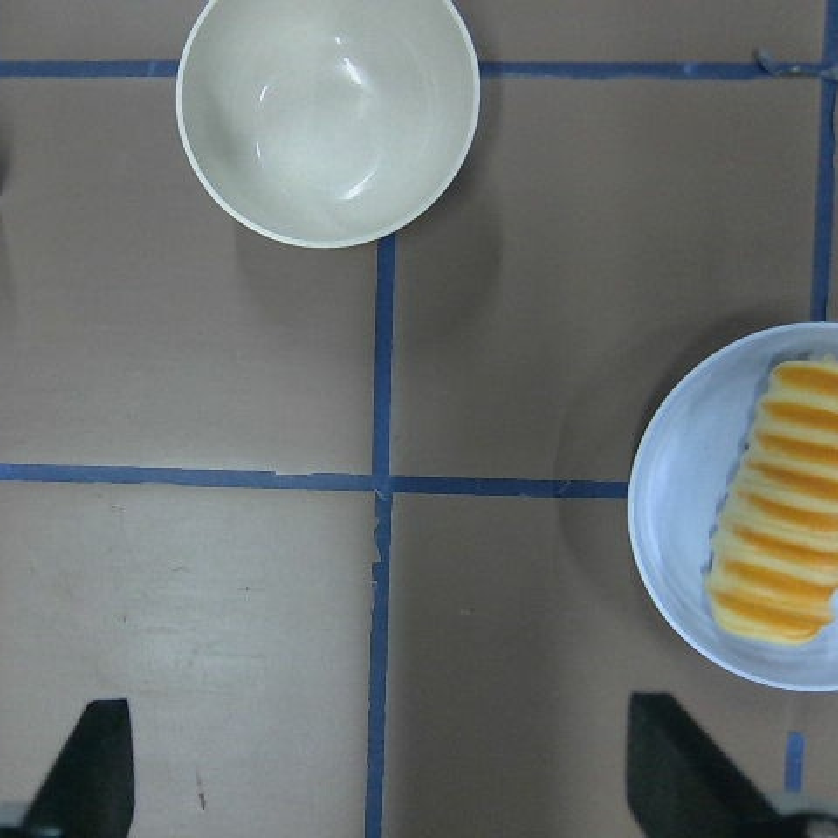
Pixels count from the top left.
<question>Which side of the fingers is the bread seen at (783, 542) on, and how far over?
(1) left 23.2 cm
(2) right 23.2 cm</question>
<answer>(2) right 23.2 cm</answer>
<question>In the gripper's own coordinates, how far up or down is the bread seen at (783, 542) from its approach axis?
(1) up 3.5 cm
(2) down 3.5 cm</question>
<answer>(2) down 3.5 cm</answer>
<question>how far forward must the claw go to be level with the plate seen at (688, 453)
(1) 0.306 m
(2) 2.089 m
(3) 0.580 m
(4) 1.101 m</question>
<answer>(1) 0.306 m</answer>
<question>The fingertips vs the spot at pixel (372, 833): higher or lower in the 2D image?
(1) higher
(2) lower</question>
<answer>(1) higher</answer>
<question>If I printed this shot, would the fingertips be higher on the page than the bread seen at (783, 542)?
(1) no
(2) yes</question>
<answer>(1) no</answer>
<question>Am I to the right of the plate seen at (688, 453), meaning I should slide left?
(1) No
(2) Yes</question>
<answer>(1) No</answer>
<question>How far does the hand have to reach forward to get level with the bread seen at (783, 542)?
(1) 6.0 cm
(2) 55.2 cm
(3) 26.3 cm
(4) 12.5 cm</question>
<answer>(3) 26.3 cm</answer>
